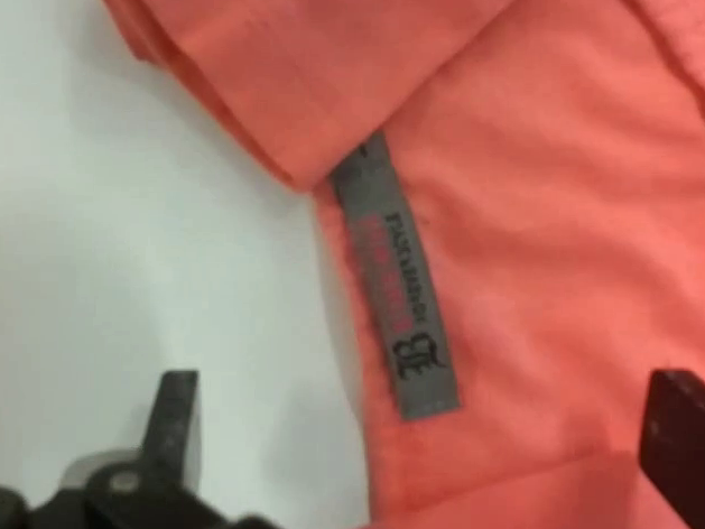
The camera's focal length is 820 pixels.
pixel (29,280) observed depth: 171 millimetres.
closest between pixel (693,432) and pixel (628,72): Pixel (693,432).
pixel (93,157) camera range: 175 millimetres.
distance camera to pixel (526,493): 177 millimetres.
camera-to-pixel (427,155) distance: 181 millimetres.
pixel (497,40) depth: 185 millimetres.
